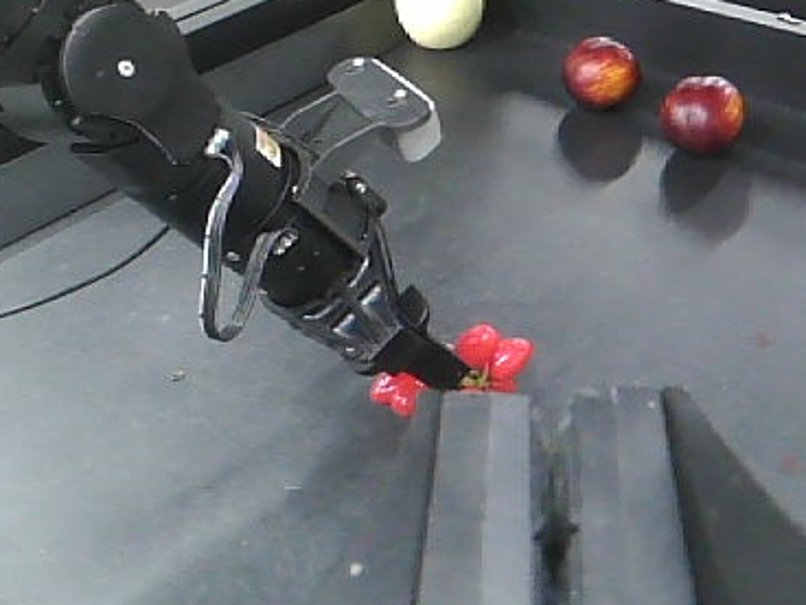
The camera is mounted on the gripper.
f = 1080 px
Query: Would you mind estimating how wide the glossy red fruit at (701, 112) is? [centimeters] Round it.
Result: Close to 6 cm.
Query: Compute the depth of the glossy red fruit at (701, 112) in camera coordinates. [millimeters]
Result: 801 mm from the camera.
